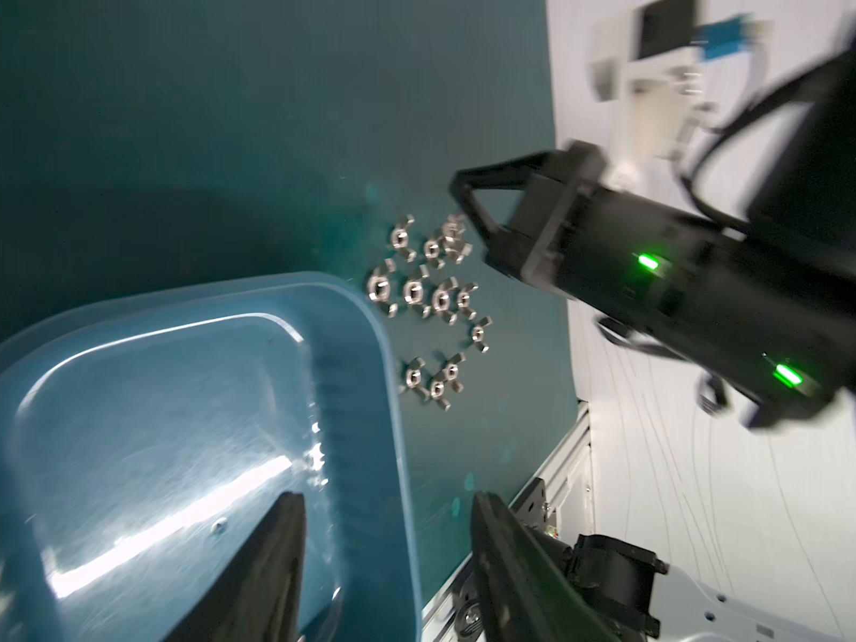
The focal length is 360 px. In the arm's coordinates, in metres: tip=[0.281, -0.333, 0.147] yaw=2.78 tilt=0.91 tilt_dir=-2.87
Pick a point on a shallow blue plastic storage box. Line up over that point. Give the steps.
Shallow blue plastic storage box: pixel (140, 422)
Spot straight below the gripper: (212, 421)
Error right in the image ≈ -0.031 m
Error up in the image ≈ 0.005 m
Image right, in the arm's axes = (cos(yaw), sin(yaw)) = (cos(2.78), sin(2.78)) = (-0.935, 0.354)
Image up, in the arm's axes = (-sin(yaw), cos(yaw)) = (-0.354, -0.935)
Move = error right * image right + error up * image up = -0.031 * (-0.935, 0.354) + 0.005 * (-0.354, -0.935) = (0.027, -0.016) m
Target = tip + move = (0.281, -0.333) + (0.027, -0.016) = (0.308, -0.349) m
Distance to move = sqrt(0.027^2 + (-0.016)^2) = 0.031 m
Lined up before moving (within 0.02 m)? 0.031 >= 0.02, so no
